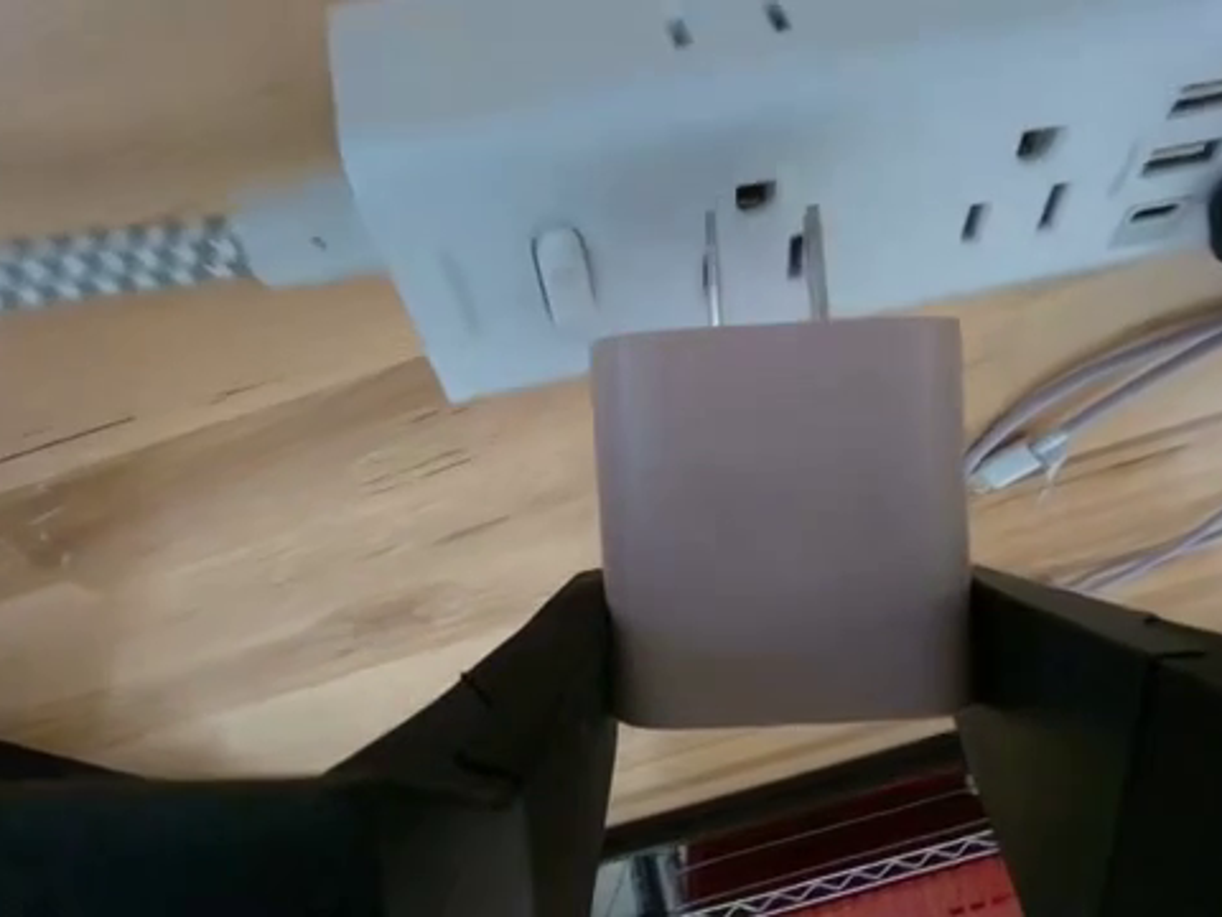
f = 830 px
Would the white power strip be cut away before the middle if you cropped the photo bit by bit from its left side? no
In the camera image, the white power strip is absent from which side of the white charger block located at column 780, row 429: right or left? left
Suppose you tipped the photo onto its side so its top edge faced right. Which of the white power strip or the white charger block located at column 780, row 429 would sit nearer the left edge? the white charger block
